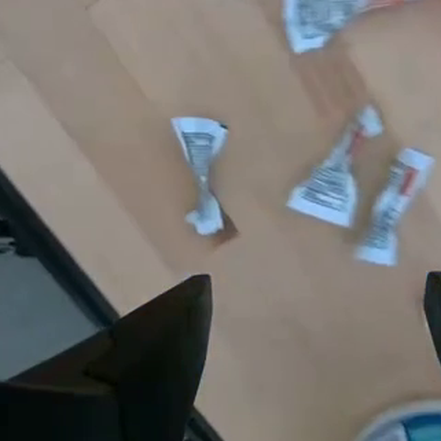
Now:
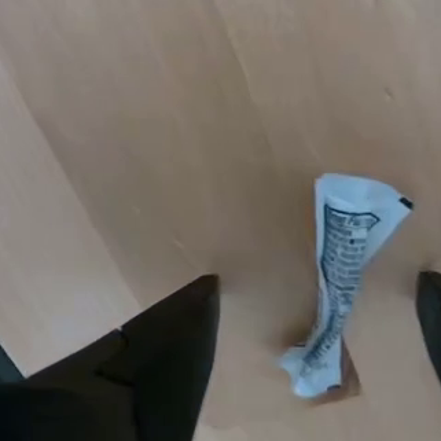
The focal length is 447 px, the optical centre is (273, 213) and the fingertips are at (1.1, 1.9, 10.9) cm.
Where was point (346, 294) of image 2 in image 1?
[202, 171]
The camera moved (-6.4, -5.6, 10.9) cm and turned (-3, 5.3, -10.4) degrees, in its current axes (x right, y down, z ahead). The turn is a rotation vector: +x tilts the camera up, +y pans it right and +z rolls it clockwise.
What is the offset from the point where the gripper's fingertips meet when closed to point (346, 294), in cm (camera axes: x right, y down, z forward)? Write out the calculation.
Same point in image 1: (202, 171)
Lens distortion: small
Corrected for the turn = (202, 171) rotated by (3, -5.3, 10.4) degrees = (170, 130)
Parallax in x = 170 - 346 = -176 px
Pixels from centre = 170 - 273 = -103 px
Depth = (focal length · move right - pixels from centre · move ahead) / parallax = (447 · (-6.4) - (-103) · 10.9) / (-176) = (-2860.8 - (-1122.7)) / (-176) = -1738.1 / (-176) = 9.9 cm
Right of the camera = (x - centre x) · depth / focal length = (346 - 273) · 9.9 / 447 = 1.6 cm
Down from the camera = (y - centre y) · depth / focal length = (294 - 213) · 9.9 / 447 = 1.8 cm
Offset = (right, down, depth) - fingertips = (1.6, 1.8, 9.9) - (1.1, 1.9, 10.9) = (0.5, -0.1, -1.0) cm
If I closed now, would that point be between the fingertips? yes
